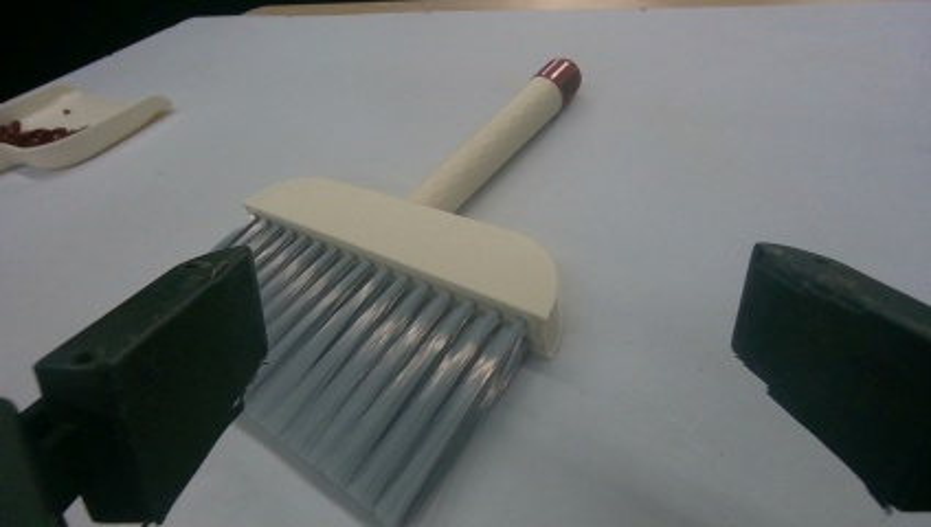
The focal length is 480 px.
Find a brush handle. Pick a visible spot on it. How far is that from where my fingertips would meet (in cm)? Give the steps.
Where the fingertips would meet: pixel (502, 291), depth ≈ 11.2 cm
Brush handle: pixel (444, 192), depth ≈ 21.5 cm
Forward = object depth - fingertip depth = 21.5 - 11.2 = 10.3 cm
Right of the fingertips ≈ -1.8 cm
Down from the fingertips ≈ -3.8 cm
Total distance = √(forward² + right² + down²) = √(10.3² + (-1.8)² + (-3.8)²) = 11.1 cm
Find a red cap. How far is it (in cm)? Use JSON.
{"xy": [561, 71], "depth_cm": 26.3}
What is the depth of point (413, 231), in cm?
18.3
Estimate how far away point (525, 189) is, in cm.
22.2
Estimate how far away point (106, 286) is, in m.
0.233
